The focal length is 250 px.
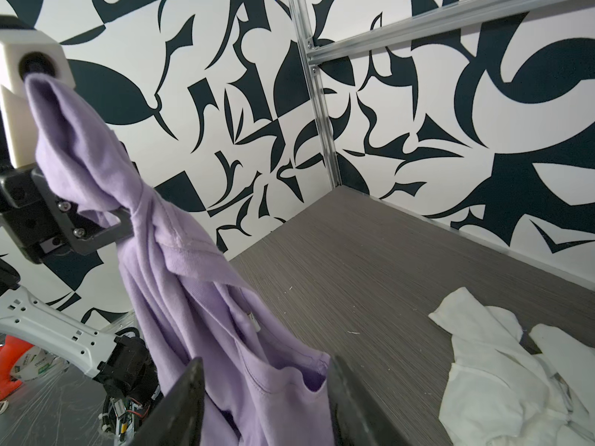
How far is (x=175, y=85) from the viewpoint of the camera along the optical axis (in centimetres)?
61.1

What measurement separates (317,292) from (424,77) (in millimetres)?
483

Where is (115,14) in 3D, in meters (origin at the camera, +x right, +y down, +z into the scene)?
(-0.399, -0.429, 0.506)

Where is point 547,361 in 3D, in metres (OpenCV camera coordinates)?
(0.339, 0.178, 0.385)

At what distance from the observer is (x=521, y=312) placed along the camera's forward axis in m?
0.46

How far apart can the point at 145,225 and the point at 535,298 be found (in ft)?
1.97

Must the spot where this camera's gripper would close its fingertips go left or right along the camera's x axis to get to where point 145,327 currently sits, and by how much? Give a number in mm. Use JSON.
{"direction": "left", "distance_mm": 93}

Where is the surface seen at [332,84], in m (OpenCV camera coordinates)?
(0.098, -0.383, 0.756)

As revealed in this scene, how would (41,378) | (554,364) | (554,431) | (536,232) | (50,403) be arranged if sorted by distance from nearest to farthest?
(554,431) → (554,364) → (536,232) → (50,403) → (41,378)

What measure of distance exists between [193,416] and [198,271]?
8.9 centimetres

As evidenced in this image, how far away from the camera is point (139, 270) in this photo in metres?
0.16

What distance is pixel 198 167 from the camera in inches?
27.98

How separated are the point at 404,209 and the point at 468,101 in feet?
1.03

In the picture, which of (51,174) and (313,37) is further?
(313,37)

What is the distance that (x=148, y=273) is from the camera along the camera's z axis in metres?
0.15

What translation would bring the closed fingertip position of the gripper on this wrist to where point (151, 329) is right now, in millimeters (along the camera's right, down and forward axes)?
(-89, 18, 68)

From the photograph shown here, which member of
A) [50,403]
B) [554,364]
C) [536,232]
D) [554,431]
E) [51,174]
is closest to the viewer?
[51,174]

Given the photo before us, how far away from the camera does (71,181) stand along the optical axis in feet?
0.43

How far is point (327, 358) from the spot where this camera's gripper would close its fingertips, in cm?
11.1

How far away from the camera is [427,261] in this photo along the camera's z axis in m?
0.58

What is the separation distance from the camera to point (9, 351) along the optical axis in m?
0.65

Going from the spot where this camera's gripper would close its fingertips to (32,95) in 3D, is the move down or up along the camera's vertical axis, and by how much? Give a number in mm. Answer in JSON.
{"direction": "up", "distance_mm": 113}

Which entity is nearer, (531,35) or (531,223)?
(531,35)

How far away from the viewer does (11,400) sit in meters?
0.60

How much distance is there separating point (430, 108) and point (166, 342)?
62.3 centimetres

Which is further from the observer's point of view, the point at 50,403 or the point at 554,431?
the point at 50,403

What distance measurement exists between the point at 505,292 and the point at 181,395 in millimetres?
584
